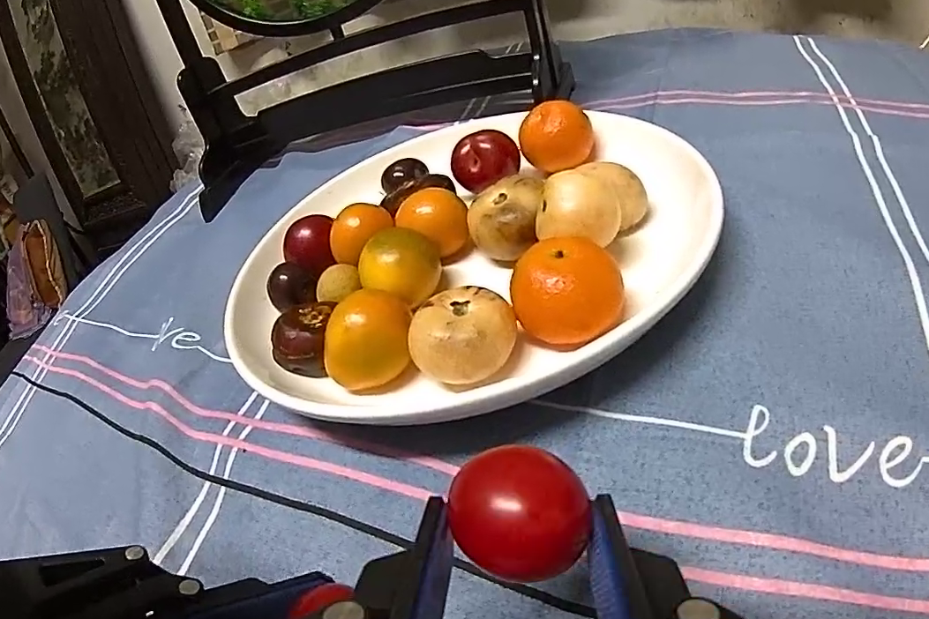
<question>For a two-finger grasp, how wide is the red tomato at (518, 506)? No need to be exact.</question>
<answer>30 mm</answer>
<question>The red tomato at (518, 506) is how far from the camera? No need to be exact.</question>
<answer>104 mm</answer>
<question>how far is the red tomato at (518, 506) from the black stand at (243, 139) in real life
No need to be exact.</question>
<answer>533 mm</answer>
